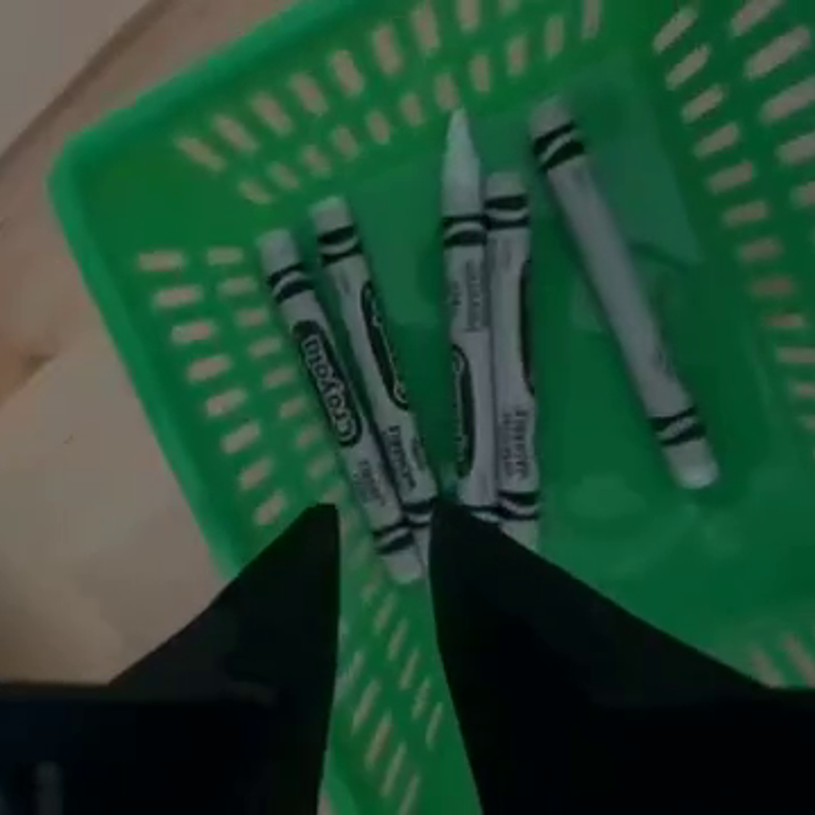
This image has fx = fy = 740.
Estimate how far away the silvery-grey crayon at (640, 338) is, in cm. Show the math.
Actual size: about 8.3 cm
Endpoints: (541, 106), (704, 487)
Size in pixels = sqrt((704 - 541)^2 + (487 - 106)^2) = 414 px
Depth = focal length * actual size / size in pixels = 740 * 8.3 / 414 = 14.8 cm
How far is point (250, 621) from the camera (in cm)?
6.8
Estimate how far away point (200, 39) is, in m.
0.163
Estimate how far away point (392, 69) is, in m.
0.126
